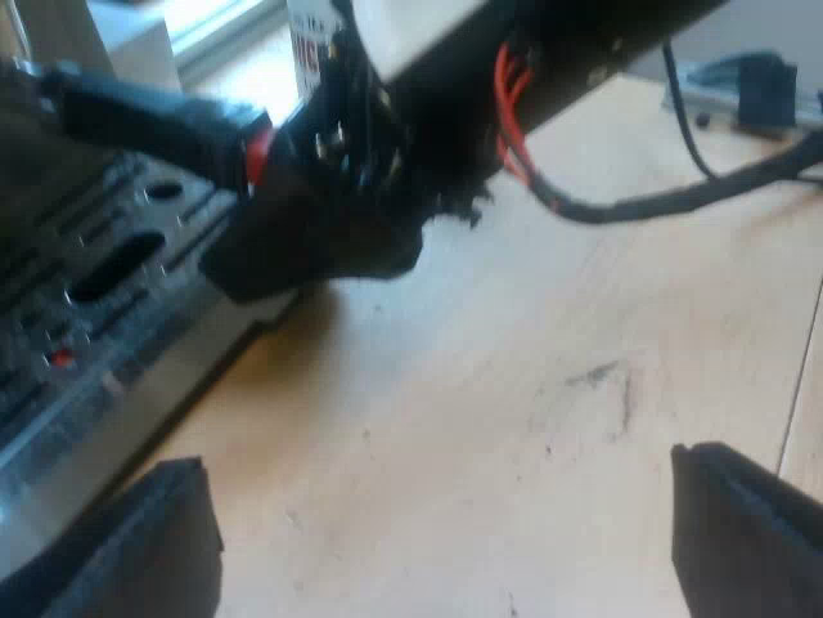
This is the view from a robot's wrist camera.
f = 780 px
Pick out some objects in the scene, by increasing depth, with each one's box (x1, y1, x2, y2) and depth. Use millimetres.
metal drip tray: [0, 145, 252, 577]; 335 mm
white box: [89, 1, 180, 90]; 474 mm
white can: [288, 0, 343, 98]; 505 mm

